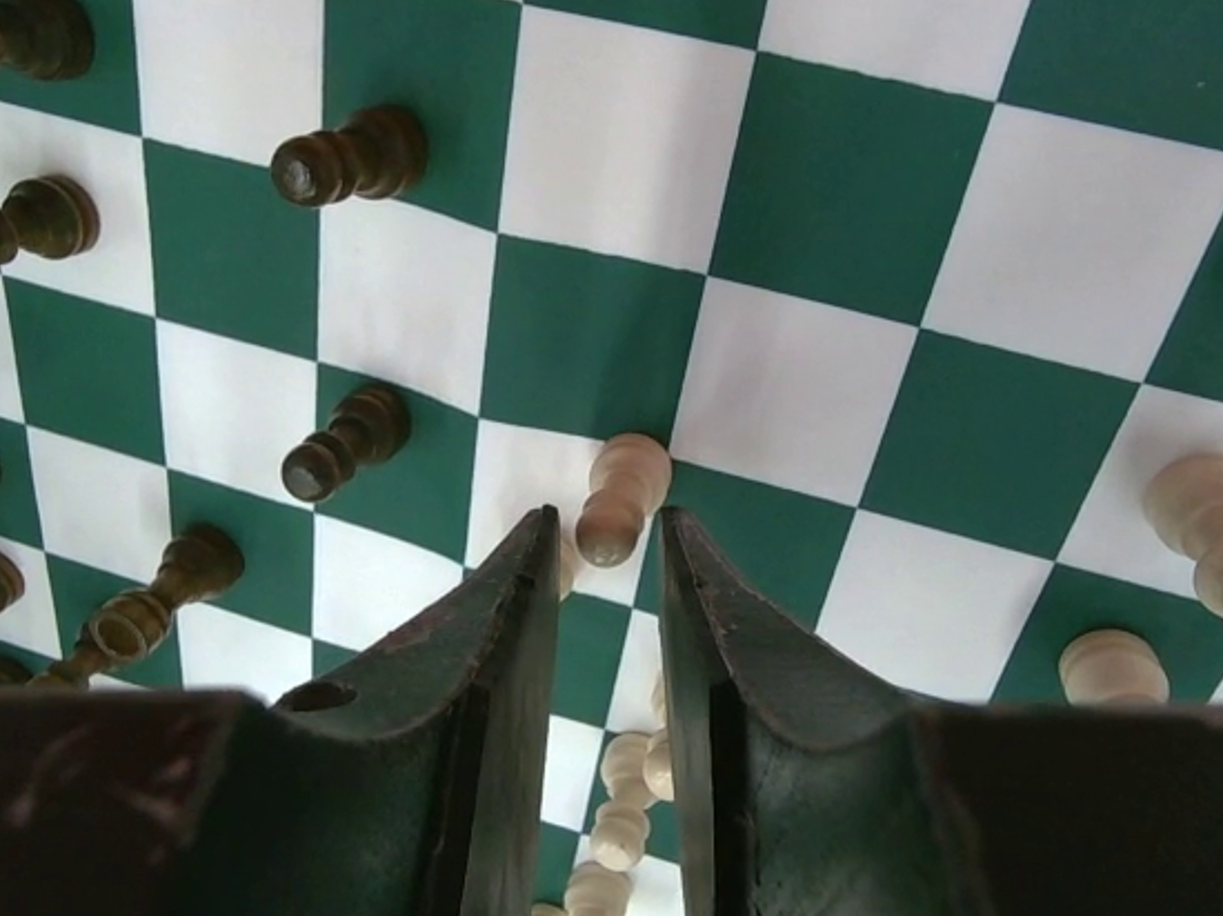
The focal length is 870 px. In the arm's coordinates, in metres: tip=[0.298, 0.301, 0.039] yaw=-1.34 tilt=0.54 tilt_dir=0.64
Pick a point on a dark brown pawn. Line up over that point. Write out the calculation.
Dark brown pawn: pixel (45, 221)
Spot straight below the gripper: (609, 525)
Offset right in the image ≈ -0.113 m
Offset up in the image ≈ 0.045 m
Image right, in the arm's axes = (cos(yaw), sin(yaw)) = (cos(-1.34), sin(-1.34)) = (0.229, -0.973)
Image up, in the arm's axes = (-sin(yaw), cos(yaw)) = (0.973, 0.229)
Move = offset right × image right + offset up × image up = -0.113 × (0.229, -0.973) + 0.045 × (0.973, 0.229) = (0.018, 0.120) m
Target = tip + move = (0.298, 0.301) + (0.018, 0.120) = (0.316, 0.421) m
Length of the move = √(0.018² + 0.120²) = 0.121 m
Already lined up (within 0.02 m)? 0.121 ≥ 0.02, so no
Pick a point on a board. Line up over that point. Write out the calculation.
Board: pixel (881, 187)
Spot straight below the gripper: (609, 525)
Offset right in the image ≈ 0.039 m
Offset up in the image ≈ 0.056 m
Image right, in the arm's axes = (cos(yaw), sin(yaw)) = (cos(-1.34), sin(-1.34)) = (0.229, -0.973)
Image up, in the arm's axes = (-sin(yaw), cos(yaw)) = (0.973, 0.229)
Move = offset right × image right + offset up × image up = 0.039 × (0.229, -0.973) + 0.056 × (0.973, 0.229) = (0.063, -0.025) m
Target = tip + move = (0.298, 0.301) + (0.063, -0.025) = (0.361, 0.276) m
Length of the move = √(0.063² + (-0.025)²) = 0.068 m
Already lined up (within 0.02 m)? 0.068 ≥ 0.02, so no
